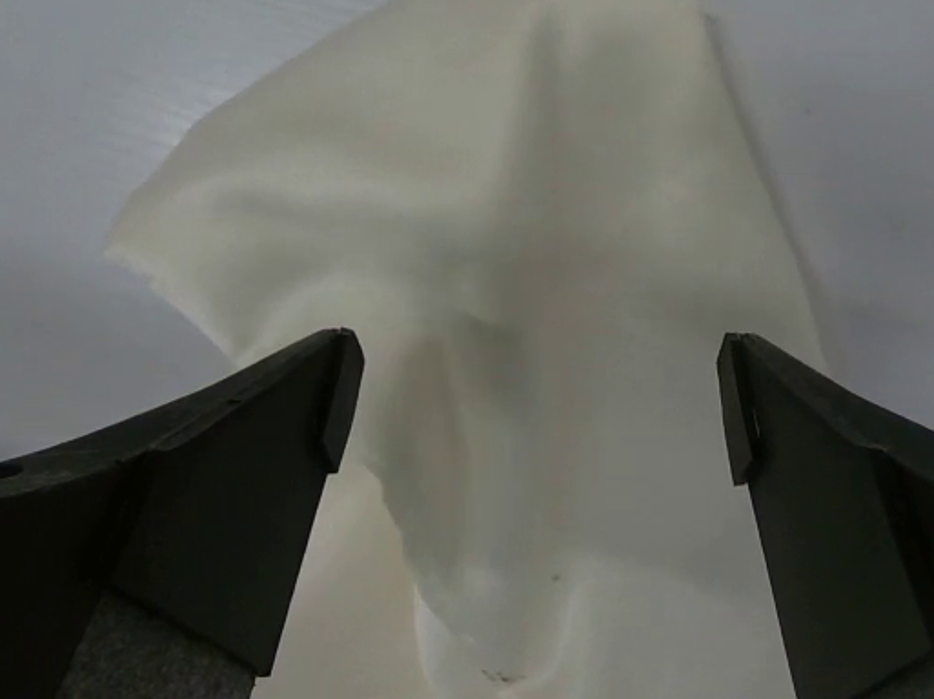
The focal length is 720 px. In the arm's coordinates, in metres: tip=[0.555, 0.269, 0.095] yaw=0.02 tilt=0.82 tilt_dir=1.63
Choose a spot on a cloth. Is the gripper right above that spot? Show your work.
Cloth: at (501, 179)
Going straight down, the gripper lands at: (556, 309)
Error right in the image ≈ -0.016 m
Error up in the image ≈ 0.038 m
Image right, in the arm's axes = (cos(yaw), sin(yaw)) = (cos(0.02), sin(0.02)) = (1.000, 0.020)
Image up, in the arm's axes = (-sin(yaw), cos(yaw)) = (-0.020, 1.000)
Move = error right × image right + error up × image up = -0.016 × (1.000, 0.020) + 0.038 × (-0.020, 1.000) = (-0.017, 0.038) m
New position = tip + move = (0.555, 0.269) + (-0.017, 0.038) = (0.538, 0.307) m
Distance to move = √((-0.017)² + 0.038²) = 0.042 m
Lined up (within 0.02 m)? 0.042 ≥ 0.02, so no
